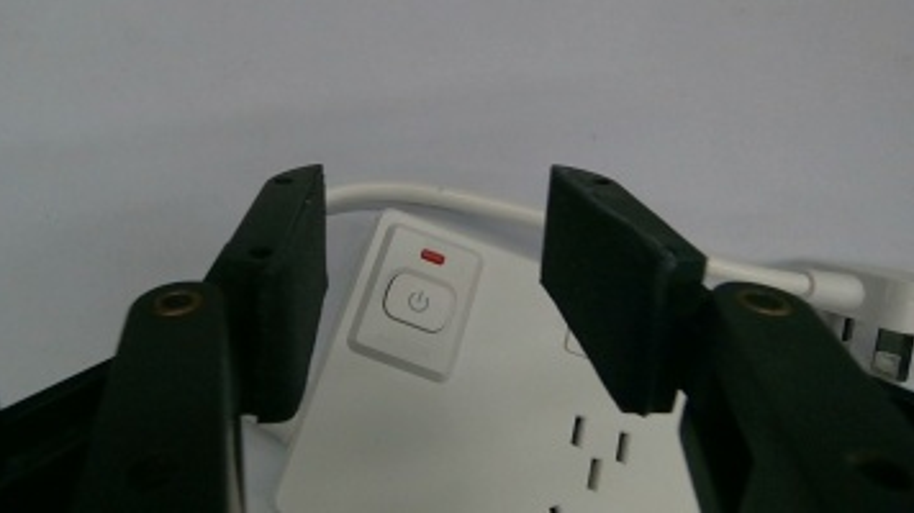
(1) What's the minimum gripper opening that fits around the power button seen at (419, 301)? (in cm)
Solution: 1.8 centimetres.
(2) Could you work out the distance between the power strip seen at (460, 419) and the power button seen at (419, 301)? (in cm)
Solution: 3.3 centimetres.
